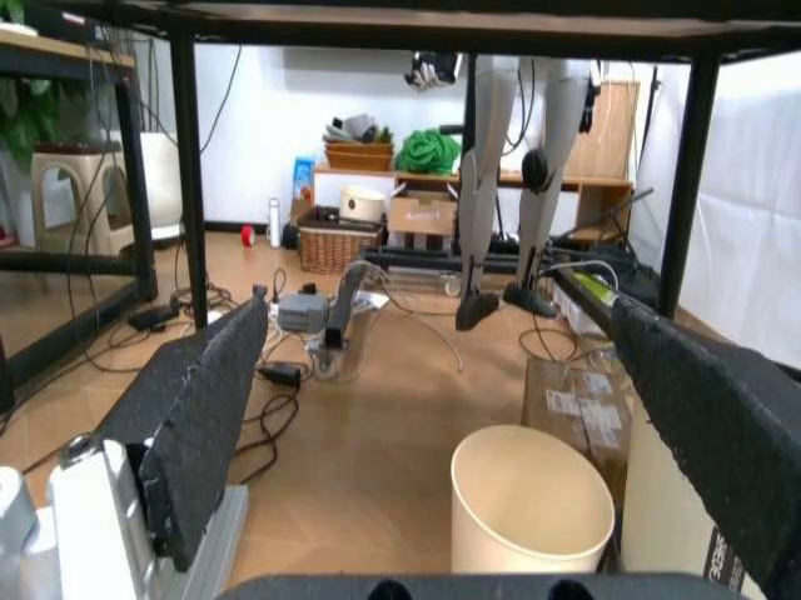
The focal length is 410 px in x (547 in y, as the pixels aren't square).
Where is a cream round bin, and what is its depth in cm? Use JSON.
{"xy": [526, 513], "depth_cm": 70.0}
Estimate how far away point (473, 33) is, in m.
0.808
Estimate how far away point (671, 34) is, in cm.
73.8
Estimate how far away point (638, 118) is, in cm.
221.3
